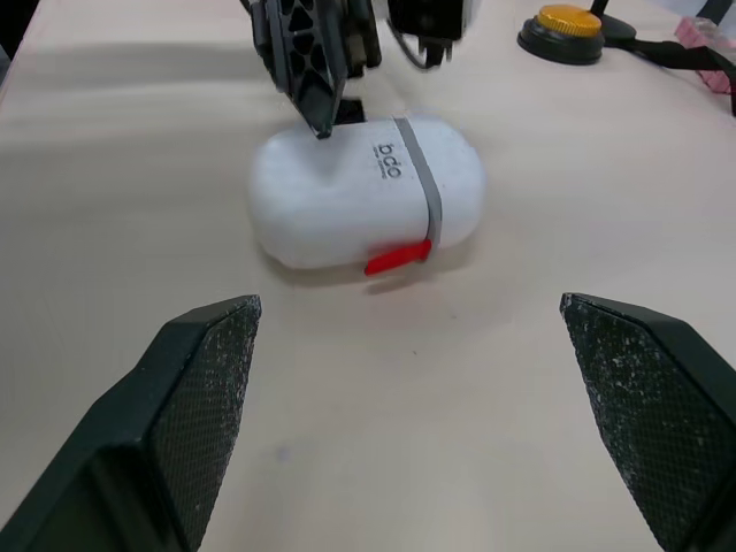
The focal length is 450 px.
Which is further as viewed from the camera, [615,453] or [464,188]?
[464,188]

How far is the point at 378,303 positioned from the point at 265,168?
0.243ft

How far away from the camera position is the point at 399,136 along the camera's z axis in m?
0.207

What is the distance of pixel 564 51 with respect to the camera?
16.90 inches

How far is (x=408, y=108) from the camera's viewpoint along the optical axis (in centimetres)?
30.7

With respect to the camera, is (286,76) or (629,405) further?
(286,76)

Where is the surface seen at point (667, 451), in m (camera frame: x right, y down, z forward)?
(0.046, 0.027, 0.067)

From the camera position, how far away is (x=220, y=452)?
3.00 inches

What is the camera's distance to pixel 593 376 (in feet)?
0.293

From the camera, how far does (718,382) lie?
6.3 cm

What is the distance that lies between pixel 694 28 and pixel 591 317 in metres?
0.555

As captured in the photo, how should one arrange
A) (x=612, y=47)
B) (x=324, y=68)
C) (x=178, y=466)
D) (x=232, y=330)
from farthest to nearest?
(x=612, y=47) > (x=324, y=68) > (x=232, y=330) > (x=178, y=466)

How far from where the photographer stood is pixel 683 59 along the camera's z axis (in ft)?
1.451

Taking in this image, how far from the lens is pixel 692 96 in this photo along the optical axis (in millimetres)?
425

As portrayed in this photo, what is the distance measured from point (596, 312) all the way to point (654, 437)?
0.027m

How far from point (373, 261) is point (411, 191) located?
0.034 meters

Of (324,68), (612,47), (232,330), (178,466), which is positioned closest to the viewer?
(178,466)

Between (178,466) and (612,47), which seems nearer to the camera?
(178,466)

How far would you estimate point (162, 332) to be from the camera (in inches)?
2.96

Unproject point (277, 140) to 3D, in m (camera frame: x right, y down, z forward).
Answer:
(-0.040, -0.060, 0.196)

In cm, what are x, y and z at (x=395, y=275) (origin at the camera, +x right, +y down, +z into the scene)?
(1.2, -0.1, 20.6)

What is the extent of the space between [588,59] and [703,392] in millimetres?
471
